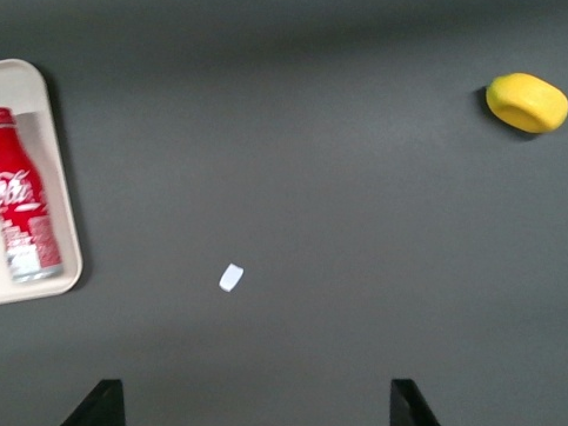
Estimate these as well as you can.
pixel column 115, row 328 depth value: 53cm
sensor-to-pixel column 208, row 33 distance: 51cm
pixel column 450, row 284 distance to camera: 52cm
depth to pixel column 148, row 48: 51cm
